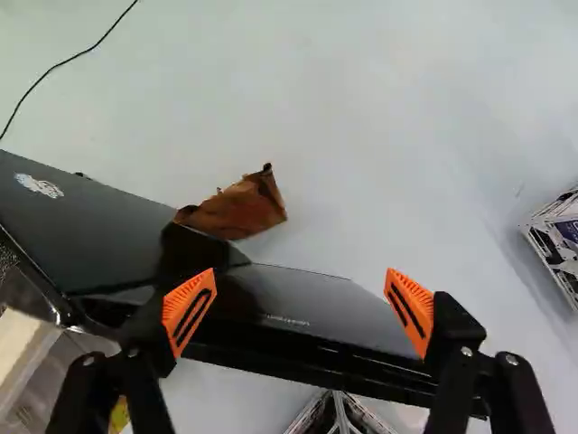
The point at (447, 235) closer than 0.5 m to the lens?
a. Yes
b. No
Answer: b
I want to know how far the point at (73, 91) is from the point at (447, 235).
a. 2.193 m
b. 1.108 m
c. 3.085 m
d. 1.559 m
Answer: a
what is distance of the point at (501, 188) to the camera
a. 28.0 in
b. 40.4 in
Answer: b
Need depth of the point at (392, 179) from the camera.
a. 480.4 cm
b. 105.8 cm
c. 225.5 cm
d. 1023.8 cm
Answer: b
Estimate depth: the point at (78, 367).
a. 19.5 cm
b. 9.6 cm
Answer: b
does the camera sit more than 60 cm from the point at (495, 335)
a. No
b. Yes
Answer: b
